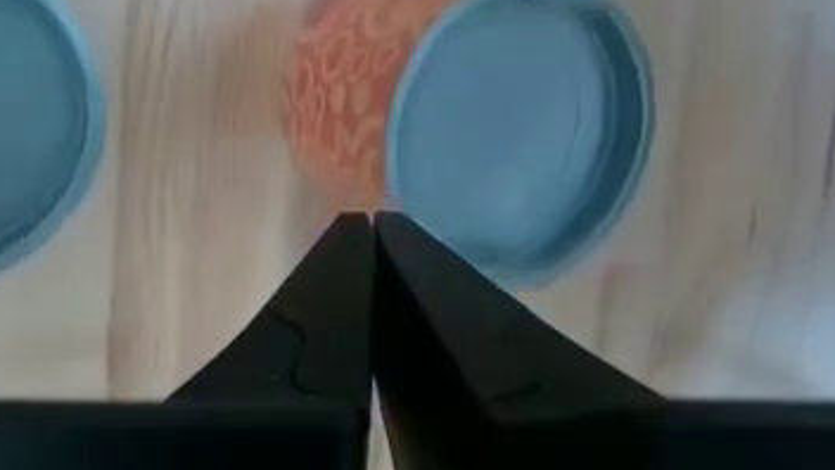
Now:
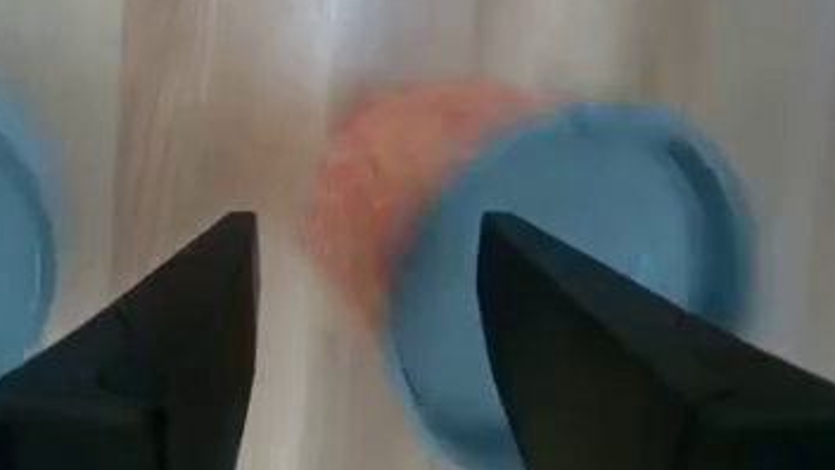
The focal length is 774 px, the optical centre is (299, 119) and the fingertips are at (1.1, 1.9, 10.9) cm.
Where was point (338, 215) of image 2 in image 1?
[314, 86]
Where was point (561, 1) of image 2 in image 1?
out of view
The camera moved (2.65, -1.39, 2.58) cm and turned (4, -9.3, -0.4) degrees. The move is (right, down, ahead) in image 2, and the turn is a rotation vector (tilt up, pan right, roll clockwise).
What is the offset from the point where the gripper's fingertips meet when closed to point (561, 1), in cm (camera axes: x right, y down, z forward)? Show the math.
In image 1: out of view, so can't triangulate
Depth by eye: about 17.2 cm
Right of the camera = (x - centre x) * depth / focal length = (561 - 299) * 17.2 / 774 = 5.8 cm
Down from the camera = (y - centre y) * depth / focal length = (1 - 119) * 17.2 / 774 = -2.6 cm
From the fingertips = (right, down, depth) - fingertips = (5.8, -2.6, 17.2) - (1.1, 1.9, 10.9) = (4.7, -4.5, 6.3) cm
If I closed now, would that point be between the fingertips? no
